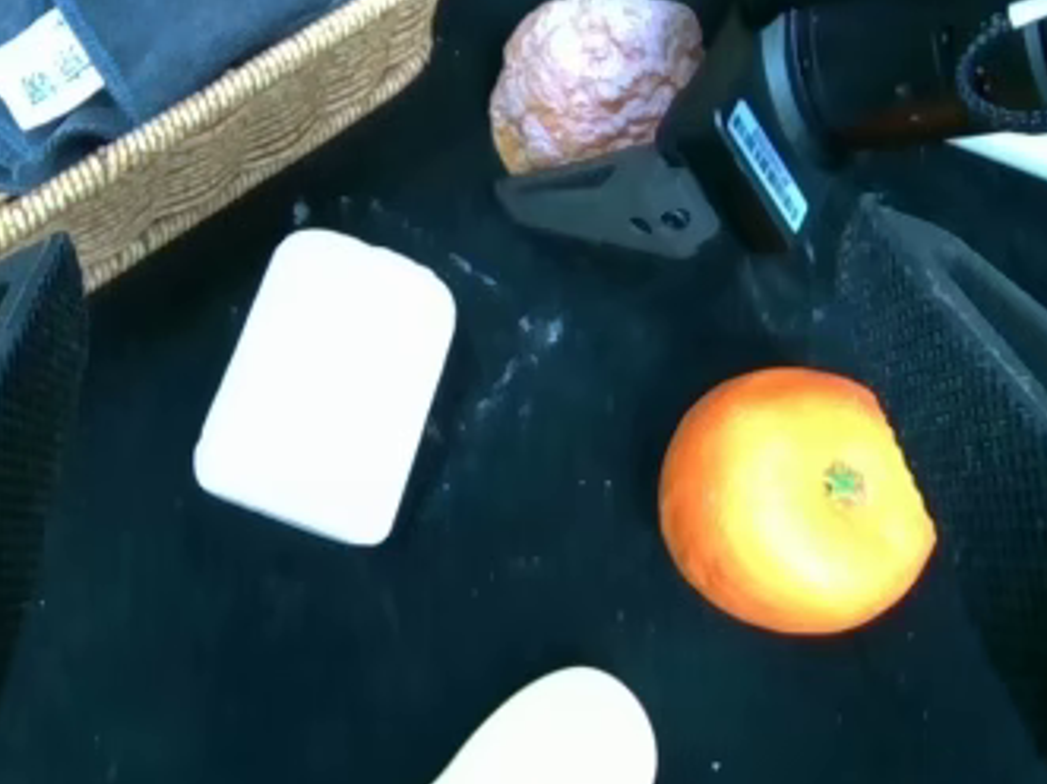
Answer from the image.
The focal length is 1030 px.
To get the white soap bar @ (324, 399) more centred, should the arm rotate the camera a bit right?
No
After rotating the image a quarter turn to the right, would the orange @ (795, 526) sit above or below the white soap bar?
Below
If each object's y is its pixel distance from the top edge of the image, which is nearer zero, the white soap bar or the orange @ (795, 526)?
The white soap bar
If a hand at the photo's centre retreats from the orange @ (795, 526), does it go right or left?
Left
